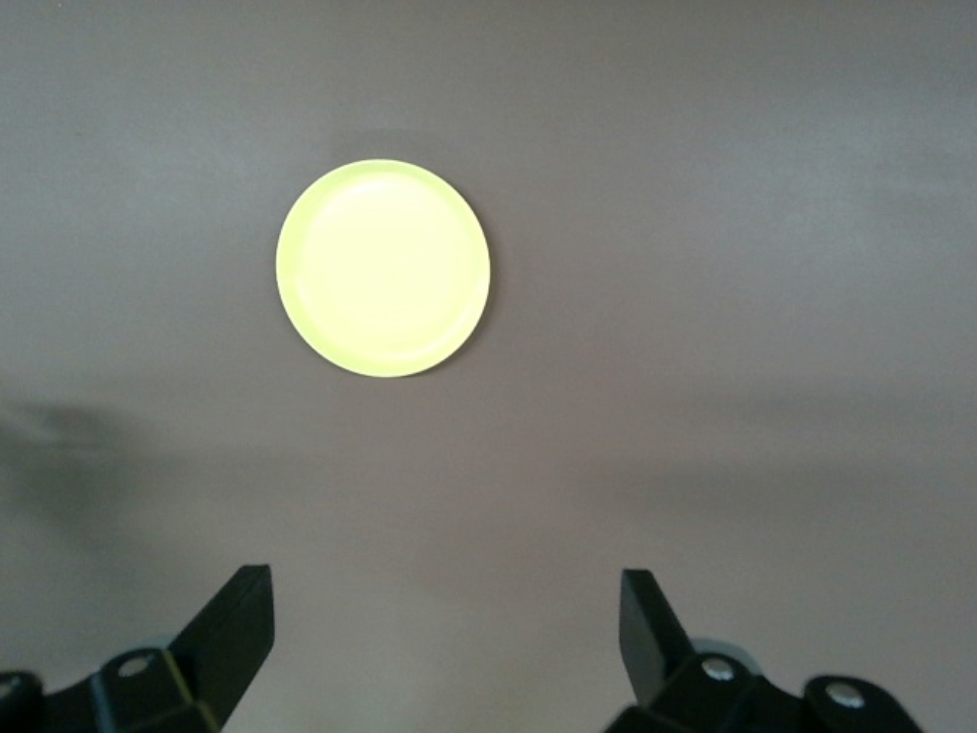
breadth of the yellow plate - 7.3 in
